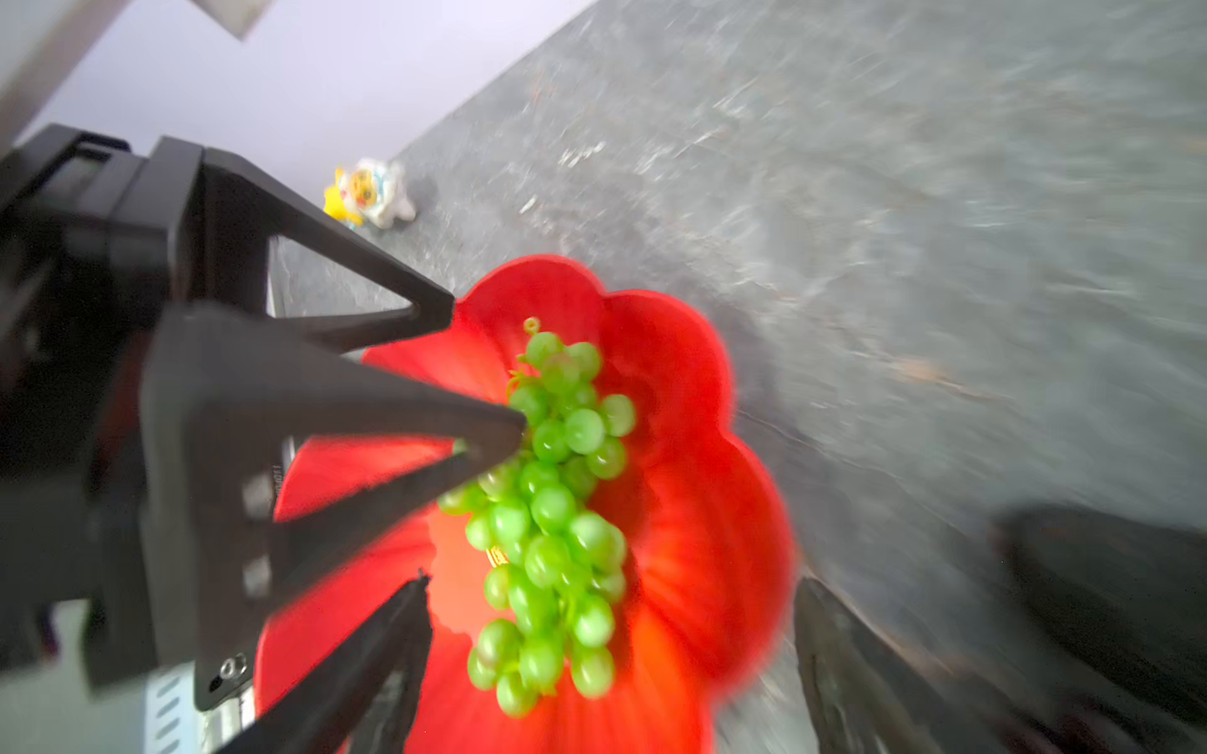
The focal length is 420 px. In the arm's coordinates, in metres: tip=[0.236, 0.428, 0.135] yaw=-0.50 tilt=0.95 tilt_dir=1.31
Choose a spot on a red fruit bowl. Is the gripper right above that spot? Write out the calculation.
Red fruit bowl: pixel (693, 504)
Spot straight below the gripper: (680, 589)
Gap right in the picture ~ 0.009 m
Gap up in the picture ~ 0.033 m
Picture right, in the arm's axes = (cos(yaw), sin(yaw)) = (cos(-0.50), sin(-0.50)) = (0.878, -0.479)
Picture up, in the arm's axes = (-sin(yaw), cos(yaw)) = (0.479, 0.878)
Move = gap right * picture right + gap up * picture up = 0.009 * (0.878, -0.479) + 0.033 * (0.479, 0.878) = (0.024, 0.025) m
Target = tip + move = (0.236, 0.428) + (0.024, 0.025) = (0.260, 0.453) m
Length of the move = sqrt(0.024**2 + 0.025**2) = 0.035 m
Lined up (within 0.02 m)? 0.035 >= 0.02, so no
